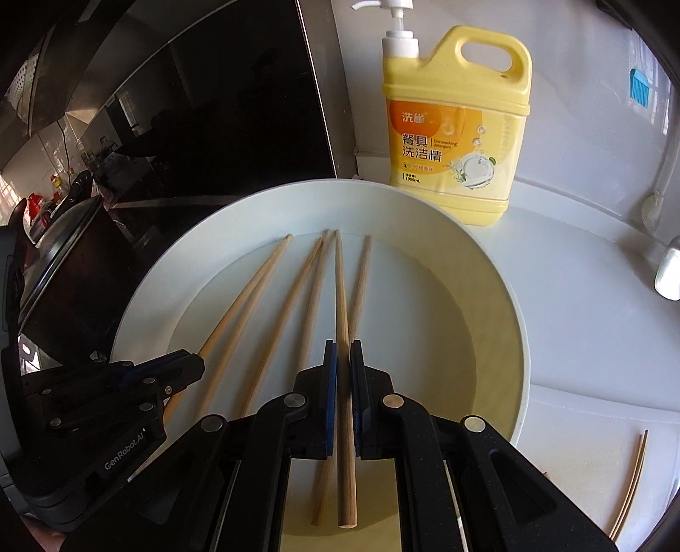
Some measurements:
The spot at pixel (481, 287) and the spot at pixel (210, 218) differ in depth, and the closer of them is the spot at pixel (481, 287).
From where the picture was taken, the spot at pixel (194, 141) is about 30 centimetres away.
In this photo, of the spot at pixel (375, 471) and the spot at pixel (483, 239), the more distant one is the spot at pixel (483, 239).
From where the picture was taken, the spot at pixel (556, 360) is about 16 centimetres away.
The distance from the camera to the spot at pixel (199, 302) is 23 centimetres.
